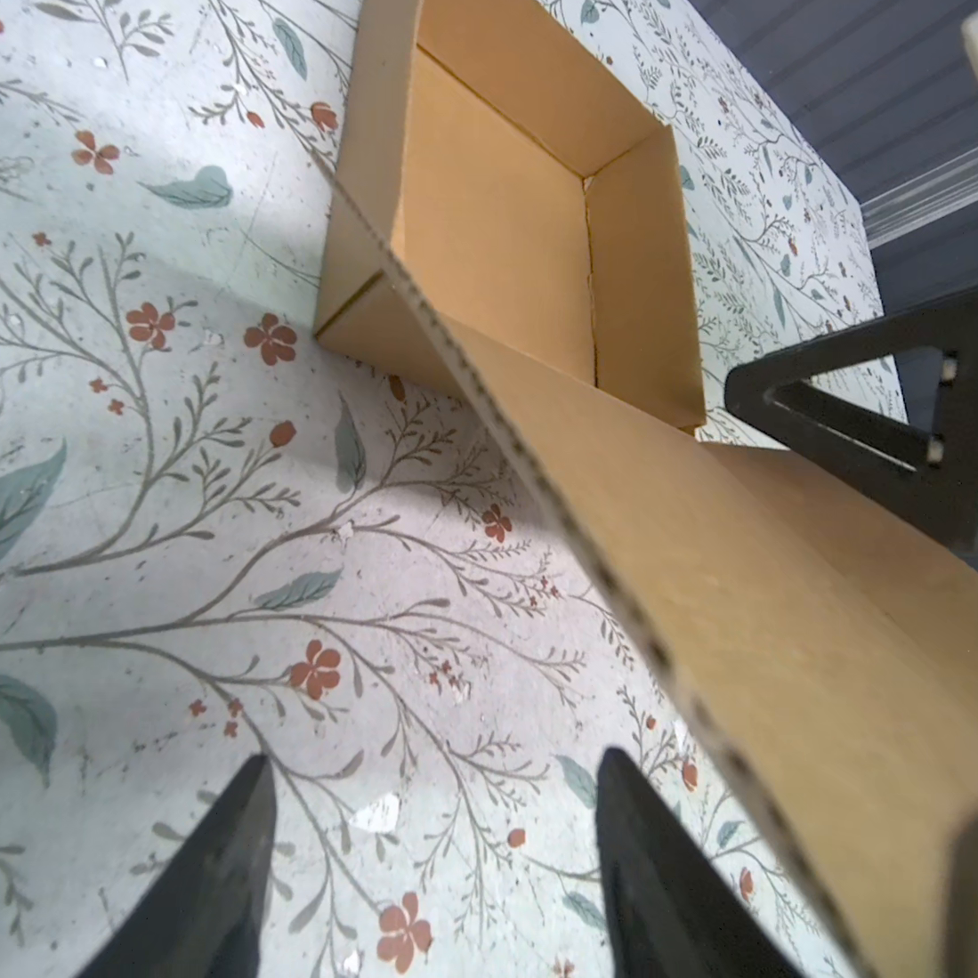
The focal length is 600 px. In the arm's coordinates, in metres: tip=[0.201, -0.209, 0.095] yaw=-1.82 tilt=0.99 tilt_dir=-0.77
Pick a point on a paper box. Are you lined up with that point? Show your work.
Paper box: at (507, 160)
Where the gripper would land, going straight down: (429, 791)
Offset right in the picture ~ 0.106 m
Offset up in the picture ~ 0.235 m
Picture right, in the arm's axes = (cos(yaw), sin(yaw)) = (cos(-1.82), sin(-1.82)) = (-0.247, -0.969)
Picture up, in the arm's axes = (-sin(yaw), cos(yaw)) = (0.969, -0.247)
Move = offset right * picture right + offset up * picture up = 0.106 * (-0.247, -0.969) + 0.235 * (0.969, -0.247) = (0.202, -0.161) m
Goal = tip + move = (0.201, -0.209) + (0.202, -0.161) = (0.403, -0.370) m
Distance to move = sqrt(0.202**2 + (-0.161)**2) = 0.258 m
Lined up (within 0.02 m)? 0.258 >= 0.02, so no
